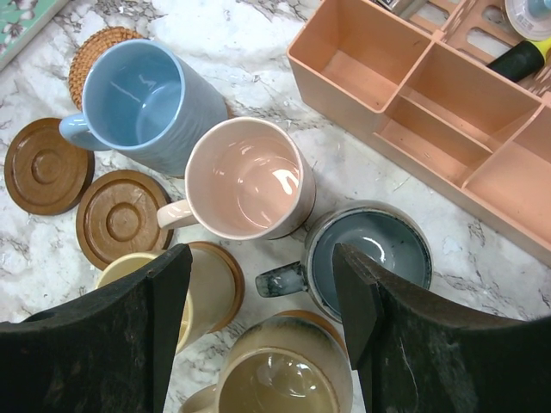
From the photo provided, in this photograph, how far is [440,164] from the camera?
0.963ft

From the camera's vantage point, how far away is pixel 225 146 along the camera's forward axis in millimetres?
267

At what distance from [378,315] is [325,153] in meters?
0.251

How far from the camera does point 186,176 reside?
0.808 ft

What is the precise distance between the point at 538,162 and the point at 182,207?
281 mm

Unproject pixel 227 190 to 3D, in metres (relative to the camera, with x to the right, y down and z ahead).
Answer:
(-0.044, -0.016, 0.302)

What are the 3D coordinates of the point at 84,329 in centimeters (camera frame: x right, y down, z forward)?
(-3.7, 2.3, 6.5)

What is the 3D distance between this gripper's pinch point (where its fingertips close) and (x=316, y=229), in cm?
9.0

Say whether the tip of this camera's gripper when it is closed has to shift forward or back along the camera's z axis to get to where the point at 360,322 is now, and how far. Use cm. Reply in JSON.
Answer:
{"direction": "back", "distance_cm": 4.4}

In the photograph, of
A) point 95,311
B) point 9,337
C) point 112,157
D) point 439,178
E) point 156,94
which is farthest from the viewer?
point 112,157

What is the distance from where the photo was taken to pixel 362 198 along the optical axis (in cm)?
31.5

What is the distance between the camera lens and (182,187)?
0.350 metres

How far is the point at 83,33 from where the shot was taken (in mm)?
386

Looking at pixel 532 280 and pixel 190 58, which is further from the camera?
pixel 190 58

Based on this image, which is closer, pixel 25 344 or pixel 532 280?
pixel 25 344

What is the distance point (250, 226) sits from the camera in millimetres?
312

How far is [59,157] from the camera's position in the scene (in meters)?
0.373

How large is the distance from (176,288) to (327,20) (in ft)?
0.786

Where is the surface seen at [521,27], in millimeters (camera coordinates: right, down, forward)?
(204, -151, 280)

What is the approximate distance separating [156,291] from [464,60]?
237mm

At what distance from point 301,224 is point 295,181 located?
41mm

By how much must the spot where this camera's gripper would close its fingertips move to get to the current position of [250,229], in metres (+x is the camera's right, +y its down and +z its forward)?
(-0.017, 0.001, 0.153)

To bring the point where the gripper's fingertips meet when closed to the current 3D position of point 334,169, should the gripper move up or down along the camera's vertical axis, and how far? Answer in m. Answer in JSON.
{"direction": "up", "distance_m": 0.055}

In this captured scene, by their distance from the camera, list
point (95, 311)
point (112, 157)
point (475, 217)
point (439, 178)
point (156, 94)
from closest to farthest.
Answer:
1. point (95, 311)
2. point (439, 178)
3. point (475, 217)
4. point (156, 94)
5. point (112, 157)

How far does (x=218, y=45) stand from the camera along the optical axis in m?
0.353

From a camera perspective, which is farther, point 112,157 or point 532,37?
point 112,157

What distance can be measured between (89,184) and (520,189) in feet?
1.350
